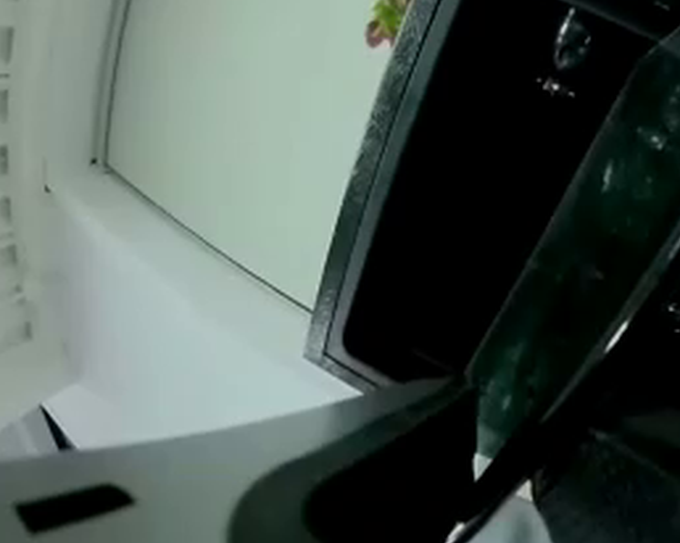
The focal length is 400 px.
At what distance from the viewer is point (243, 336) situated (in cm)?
127.5

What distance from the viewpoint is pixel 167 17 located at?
1.28 metres

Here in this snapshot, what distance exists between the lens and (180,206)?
155.3 cm

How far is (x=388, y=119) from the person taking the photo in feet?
0.84

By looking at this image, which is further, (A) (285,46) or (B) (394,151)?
(A) (285,46)

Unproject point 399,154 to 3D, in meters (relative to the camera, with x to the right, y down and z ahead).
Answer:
(0.037, -0.078, 0.262)

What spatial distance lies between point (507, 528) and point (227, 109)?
138.1 cm

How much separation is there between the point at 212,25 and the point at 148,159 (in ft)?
2.00

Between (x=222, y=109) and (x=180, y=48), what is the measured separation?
29.7 centimetres

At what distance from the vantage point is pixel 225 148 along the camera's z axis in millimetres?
1298

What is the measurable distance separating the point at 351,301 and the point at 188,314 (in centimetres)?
114.8

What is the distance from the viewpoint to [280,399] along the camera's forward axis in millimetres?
1268

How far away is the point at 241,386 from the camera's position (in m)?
1.36

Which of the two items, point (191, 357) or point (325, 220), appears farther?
point (191, 357)

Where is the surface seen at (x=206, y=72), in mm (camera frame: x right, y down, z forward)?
(-458, -599, 1237)

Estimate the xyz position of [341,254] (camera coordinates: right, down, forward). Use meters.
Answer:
(0.001, -0.013, 0.322)

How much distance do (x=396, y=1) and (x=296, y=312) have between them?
111.7 cm

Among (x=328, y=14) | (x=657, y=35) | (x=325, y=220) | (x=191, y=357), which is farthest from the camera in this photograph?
(x=191, y=357)

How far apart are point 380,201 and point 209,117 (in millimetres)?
1190

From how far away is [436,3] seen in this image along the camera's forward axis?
20.9 cm

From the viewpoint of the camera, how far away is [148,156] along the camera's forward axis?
1.57m

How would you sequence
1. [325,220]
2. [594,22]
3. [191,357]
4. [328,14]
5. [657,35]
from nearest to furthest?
[657,35]
[594,22]
[328,14]
[325,220]
[191,357]

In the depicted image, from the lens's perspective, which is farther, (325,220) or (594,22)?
(325,220)
